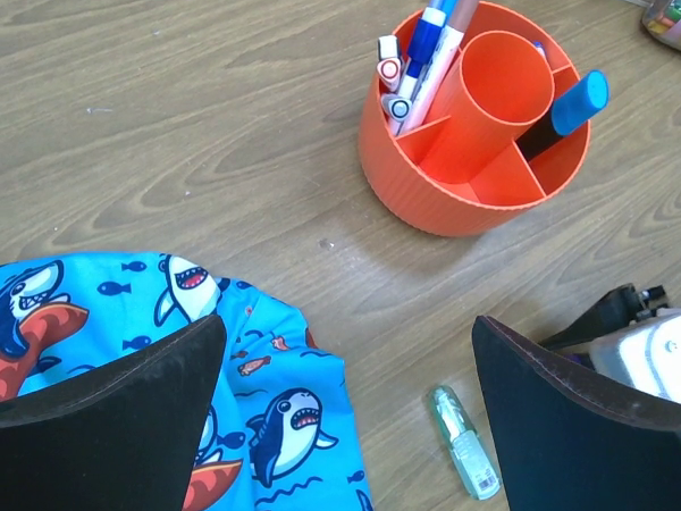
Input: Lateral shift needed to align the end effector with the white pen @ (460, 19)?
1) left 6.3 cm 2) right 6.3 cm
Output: 2) right 6.3 cm
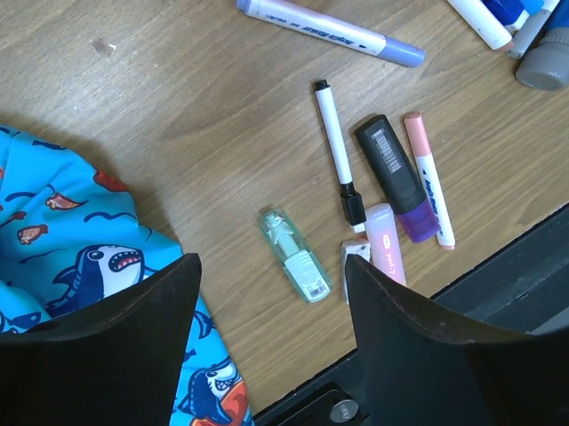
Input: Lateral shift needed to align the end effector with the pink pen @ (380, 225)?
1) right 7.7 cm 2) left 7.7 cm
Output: 1) right 7.7 cm
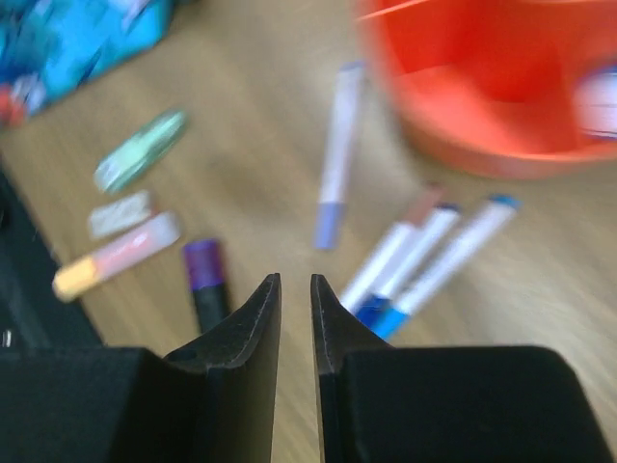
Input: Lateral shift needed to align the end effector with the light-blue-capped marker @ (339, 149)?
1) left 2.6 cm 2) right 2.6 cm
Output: 2) right 2.6 cm
